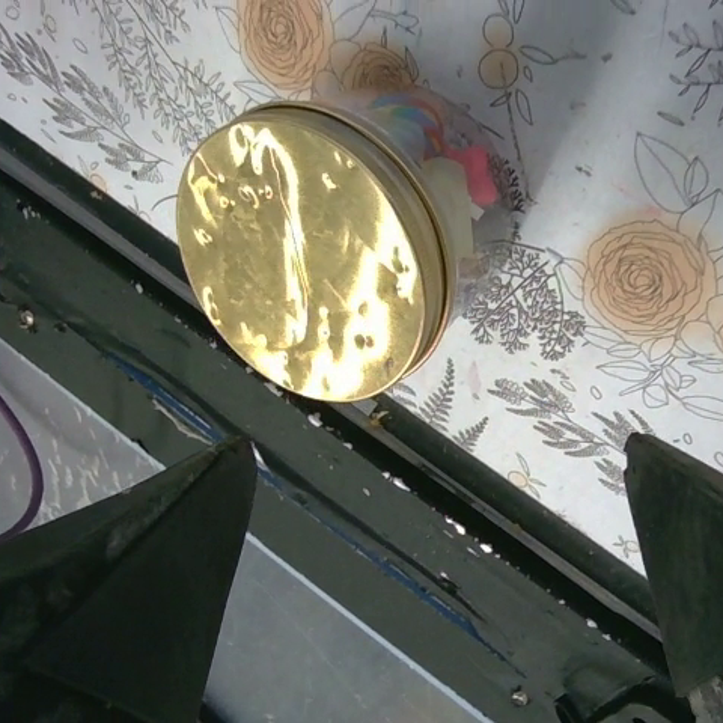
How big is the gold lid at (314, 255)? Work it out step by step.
Real size ≈ 7.8 cm
Edge pixels: (221, 132), (404, 375)
Size in the image = sqrt((404 - 221)^2 + (375 - 132)^2) = 304 px
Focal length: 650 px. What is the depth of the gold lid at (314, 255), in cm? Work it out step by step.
Distance = focal length * real size / size in the image = 650 * 7.8 / 304 = 16.7 cm
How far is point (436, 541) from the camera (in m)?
0.315
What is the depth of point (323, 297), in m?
0.176
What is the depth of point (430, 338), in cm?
17.5
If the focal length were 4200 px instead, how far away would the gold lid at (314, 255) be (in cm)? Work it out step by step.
Distance = focal length * real size / size in the image = 4200 * 7.8 / 304 = 107.8 cm
